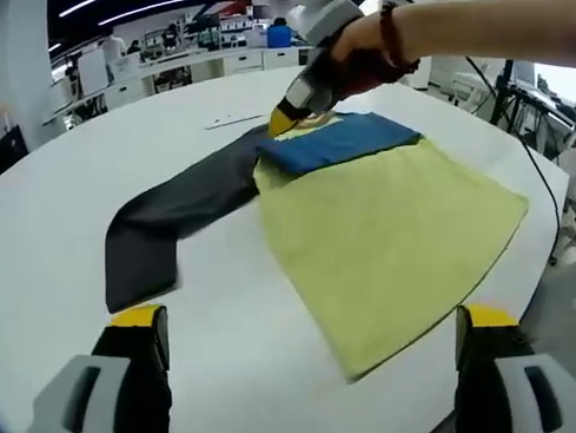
line length the point at x=452, y=150 to the point at x=426, y=380 (m)	0.408
the point at x=452, y=150 distance from viewpoint (m)	0.381
point-to-point distance the point at x=405, y=304–the point at x=355, y=359 (m)	0.064
camera range to the point at x=426, y=380 (m)	0.131
nearer to lens (the point at x=355, y=359 / the point at x=153, y=221)	point at x=355, y=359
